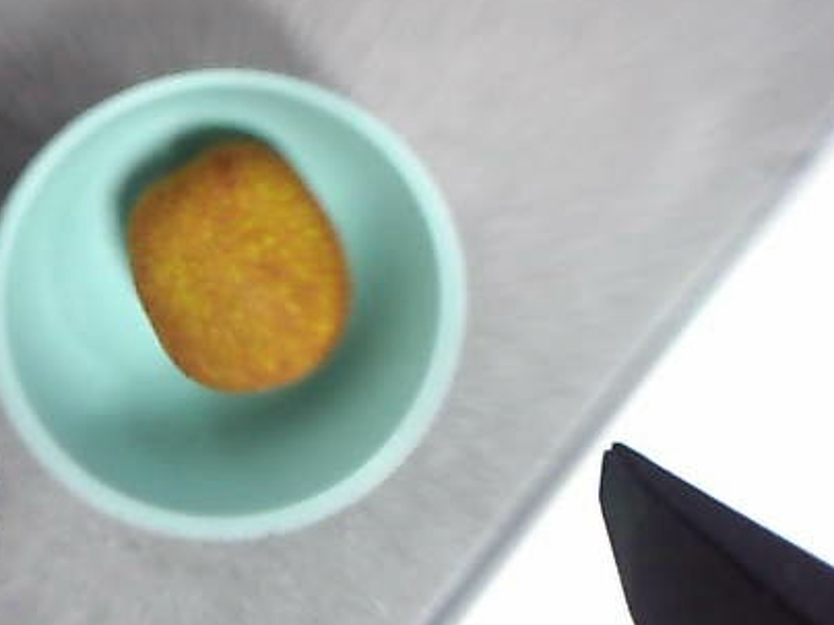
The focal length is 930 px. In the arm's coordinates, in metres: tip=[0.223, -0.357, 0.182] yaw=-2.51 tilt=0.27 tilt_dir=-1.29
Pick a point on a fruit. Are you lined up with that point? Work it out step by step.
Fruit: pixel (236, 258)
Spot straight below the gripper: (259, 312)
Gap right in the picture ~ -0.005 m
Gap up in the picture ~ 0.015 m
Picture right, in the arm's axes = (cos(yaw), sin(yaw)) = (cos(-2.51), sin(-2.51)) = (-0.807, -0.590)
Picture up, in the arm's axes = (-sin(yaw), cos(yaw)) = (0.590, -0.807)
Move = gap right * picture right + gap up * picture up = -0.005 * (-0.807, -0.590) + 0.015 * (0.590, -0.807) = (0.013, -0.009) m
Target = tip + move = (0.223, -0.357) + (0.013, -0.009) = (0.236, -0.366) m
Length of the move = sqrt(0.013**2 + (-0.009)**2) = 0.016 m
Lined up (within 0.02 m)? 0.016 < 0.02, so yes
